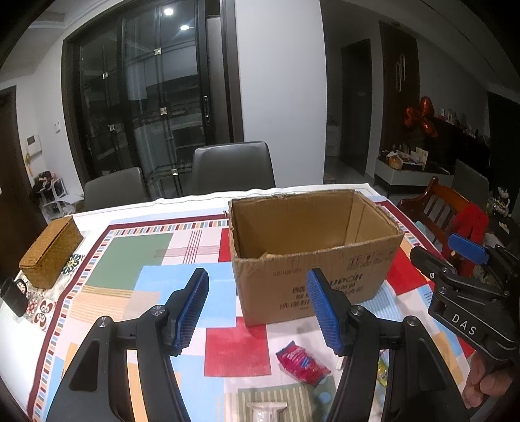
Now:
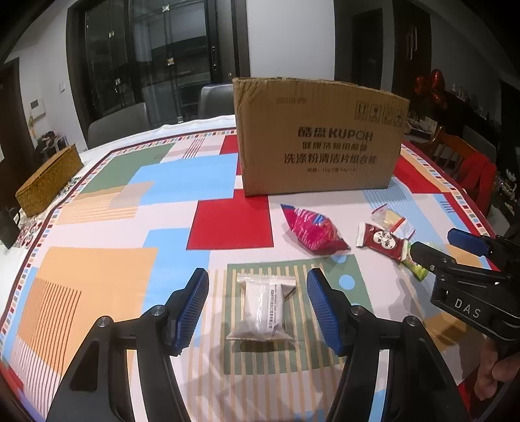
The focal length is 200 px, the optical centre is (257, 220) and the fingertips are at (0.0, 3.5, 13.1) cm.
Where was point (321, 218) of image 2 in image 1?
[307, 361]
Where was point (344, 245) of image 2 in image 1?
[326, 371]
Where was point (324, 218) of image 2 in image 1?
[309, 361]
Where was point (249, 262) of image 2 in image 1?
[253, 387]
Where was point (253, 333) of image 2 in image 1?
out of view
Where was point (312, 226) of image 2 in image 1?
[299, 369]
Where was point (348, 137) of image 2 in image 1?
[338, 283]
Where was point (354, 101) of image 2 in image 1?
[348, 259]
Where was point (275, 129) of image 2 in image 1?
[271, 292]
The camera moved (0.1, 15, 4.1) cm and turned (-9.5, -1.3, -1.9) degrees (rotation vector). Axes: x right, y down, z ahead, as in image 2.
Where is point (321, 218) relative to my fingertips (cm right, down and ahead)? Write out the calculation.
In image 1: (307, 361)
Lens distortion: too large to triangulate
Depth ≈ 19.0 cm
Right of the camera ≈ 6.3 cm
Down from the camera ≈ -0.2 cm
Offset = (right, down, depth) − fingertips = (6.3, -0.2, 19.0) − (0.0, 3.5, 13.1) = (6.3, -3.7, 5.9) cm
Between the fingers? no
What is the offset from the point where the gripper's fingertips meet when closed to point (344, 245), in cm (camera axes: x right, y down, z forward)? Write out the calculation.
In image 1: (326, 371)
Lens distortion: too large to triangulate
Depth ≈ 19.7 cm
Right of the camera ≈ 9.2 cm
Down from the camera ≈ 2.7 cm
Offset = (right, down, depth) − fingertips = (9.2, 2.7, 19.7) − (0.0, 3.5, 13.1) = (9.2, -0.8, 6.6) cm
Between the fingers? no
